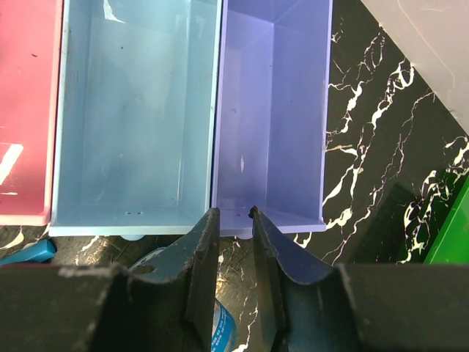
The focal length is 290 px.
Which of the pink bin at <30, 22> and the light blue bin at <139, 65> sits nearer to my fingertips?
the light blue bin
